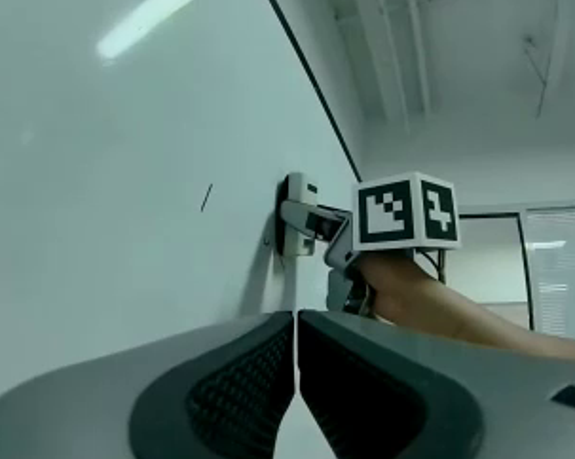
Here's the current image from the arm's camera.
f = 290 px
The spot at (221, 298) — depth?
28.4 centimetres.
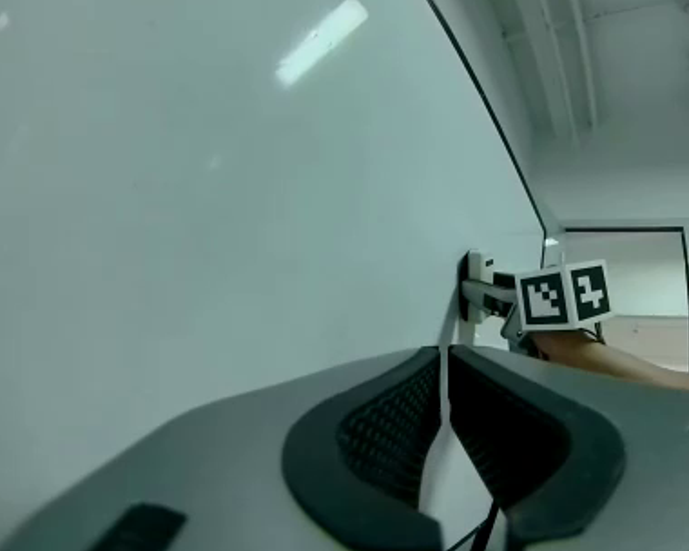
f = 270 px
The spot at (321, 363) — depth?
25.4 centimetres.
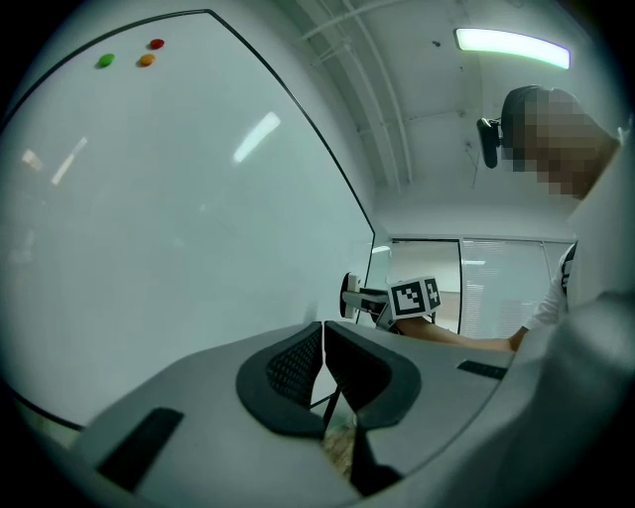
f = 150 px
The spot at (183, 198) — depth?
17.3 centimetres.
